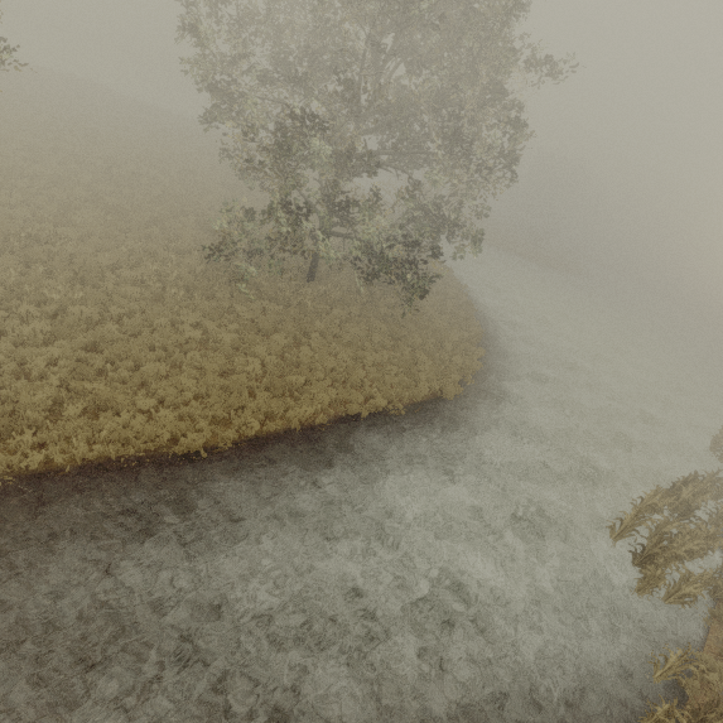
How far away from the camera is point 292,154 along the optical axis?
1301 centimetres

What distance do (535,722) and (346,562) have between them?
4.98 meters

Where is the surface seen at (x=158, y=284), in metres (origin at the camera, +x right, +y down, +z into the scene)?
(-7.80, -2.97, 15.59)

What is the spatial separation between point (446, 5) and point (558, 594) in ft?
63.2

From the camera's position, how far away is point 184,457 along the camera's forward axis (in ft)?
34.7

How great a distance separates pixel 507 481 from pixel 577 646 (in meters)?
5.15

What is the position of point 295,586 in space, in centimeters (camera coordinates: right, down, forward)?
(-144, 497, 911)

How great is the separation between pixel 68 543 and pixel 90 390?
376 centimetres

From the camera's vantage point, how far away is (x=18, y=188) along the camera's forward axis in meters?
17.6

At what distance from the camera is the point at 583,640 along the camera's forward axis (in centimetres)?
1050

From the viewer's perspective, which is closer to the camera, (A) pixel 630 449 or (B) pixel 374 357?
(B) pixel 374 357

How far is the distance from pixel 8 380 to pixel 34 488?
3310 millimetres

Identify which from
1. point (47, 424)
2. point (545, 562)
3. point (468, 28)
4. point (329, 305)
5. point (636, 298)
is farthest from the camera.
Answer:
point (636, 298)

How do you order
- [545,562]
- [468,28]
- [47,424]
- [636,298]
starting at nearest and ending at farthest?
[47,424]
[545,562]
[468,28]
[636,298]

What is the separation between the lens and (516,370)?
73.6 ft

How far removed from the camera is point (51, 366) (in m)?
11.1

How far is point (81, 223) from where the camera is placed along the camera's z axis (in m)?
17.6

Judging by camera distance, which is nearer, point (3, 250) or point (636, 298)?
point (3, 250)

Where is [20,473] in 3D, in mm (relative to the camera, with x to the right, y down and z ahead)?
(-7311, 2407, 8861)

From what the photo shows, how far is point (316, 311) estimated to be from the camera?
19.0m

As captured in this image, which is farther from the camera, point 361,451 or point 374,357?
point 374,357
